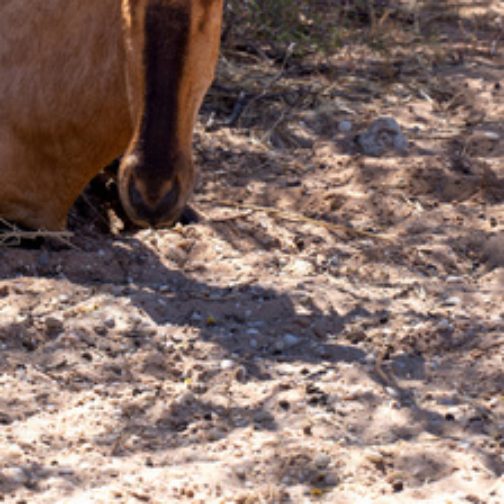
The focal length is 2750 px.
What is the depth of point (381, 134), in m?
12.969
